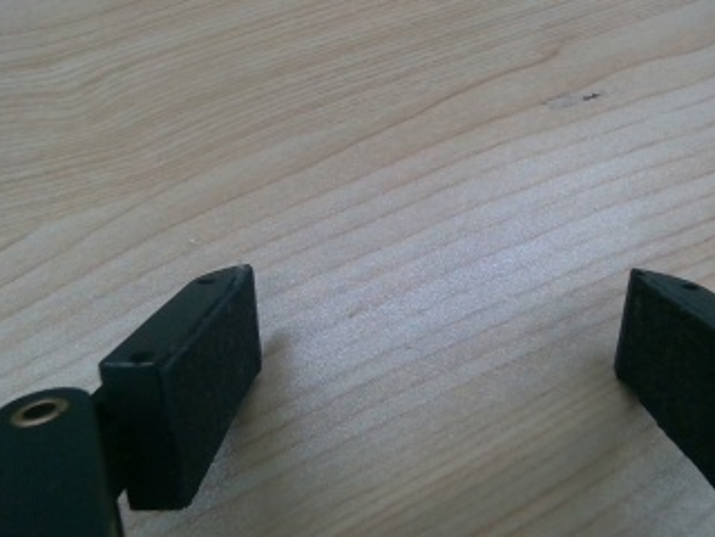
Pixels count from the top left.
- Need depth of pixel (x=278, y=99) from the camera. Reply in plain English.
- The camera is separated from pixel (x=278, y=99) by 146mm.
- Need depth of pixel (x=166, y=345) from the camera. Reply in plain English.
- The camera is separated from pixel (x=166, y=345) by 65mm.
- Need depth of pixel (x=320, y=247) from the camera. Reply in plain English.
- The camera is separated from pixel (x=320, y=247) by 123mm.
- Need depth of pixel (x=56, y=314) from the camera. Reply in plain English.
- The camera is separated from pixel (x=56, y=314) by 119mm.
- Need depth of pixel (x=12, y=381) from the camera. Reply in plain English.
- The camera is separated from pixel (x=12, y=381) by 113mm.
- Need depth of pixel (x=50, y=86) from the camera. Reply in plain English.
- The camera is separated from pixel (x=50, y=86) by 154mm.
